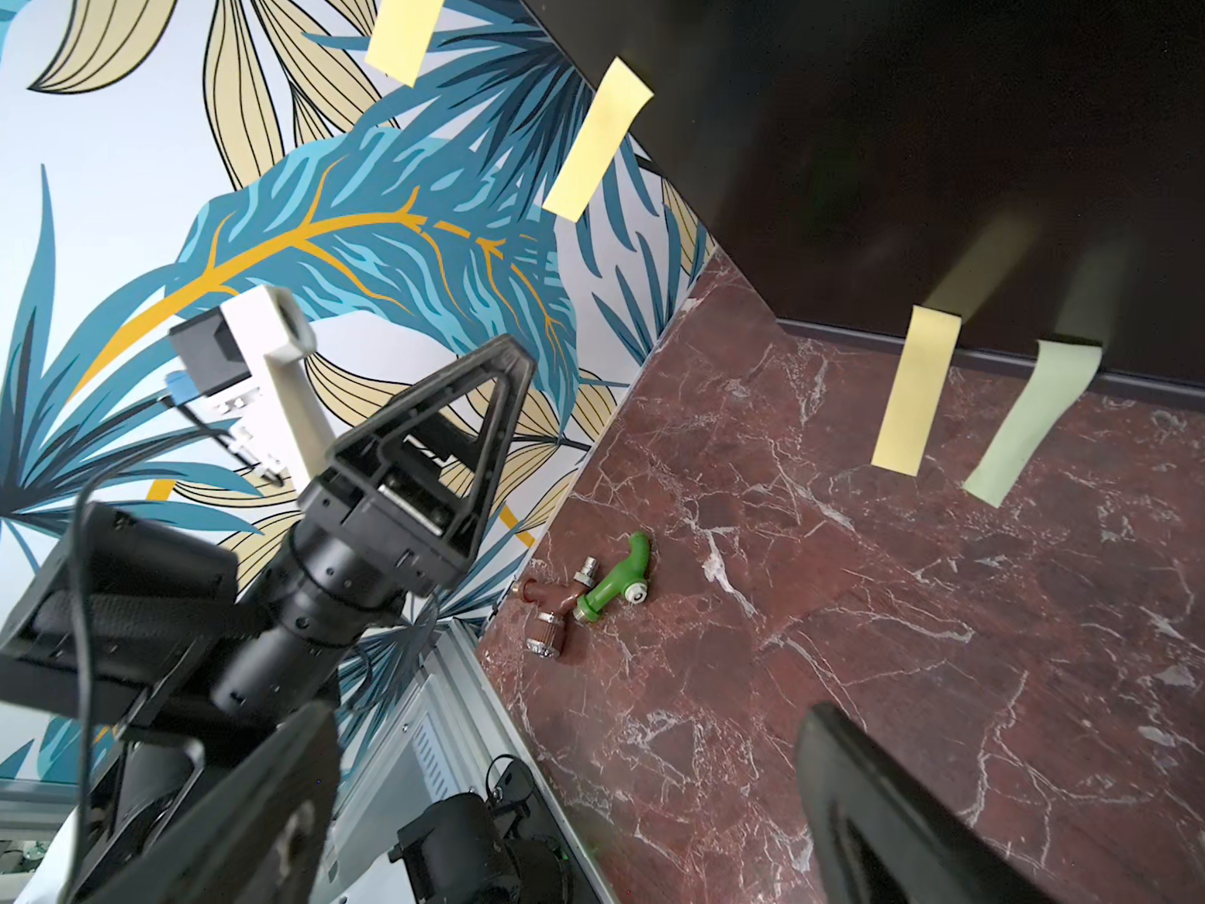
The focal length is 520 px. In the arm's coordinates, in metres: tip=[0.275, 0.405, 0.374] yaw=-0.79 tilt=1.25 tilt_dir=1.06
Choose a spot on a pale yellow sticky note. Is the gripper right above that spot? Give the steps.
Pale yellow sticky note: pixel (621, 94)
Going straight down, the gripper lands at: (958, 844)
Gap right in the picture ≈ 0.029 m, ignoring height (the point only appears left of the landing spot because of the viewpoint)
Gap up in the picture ≈ 0.210 m
Picture right, in the arm's axes = (cos(yaw), sin(yaw)) = (cos(-0.79), sin(-0.79)) = (0.704, -0.710)
Picture up, in the arm's axes = (-sin(yaw), cos(yaw)) = (0.710, 0.704)
Move = gap right × picture right + gap up × picture up = 0.029 × (0.704, -0.710) + 0.210 × (0.710, 0.704) = (0.170, 0.127) m
Target = tip + move = (0.275, 0.405) + (0.170, 0.127) = (0.445, 0.532) m
Distance to move = √(0.170² + 0.127²) = 0.212 m
Lined up (within 0.02 m)? 0.212 ≥ 0.02, so no
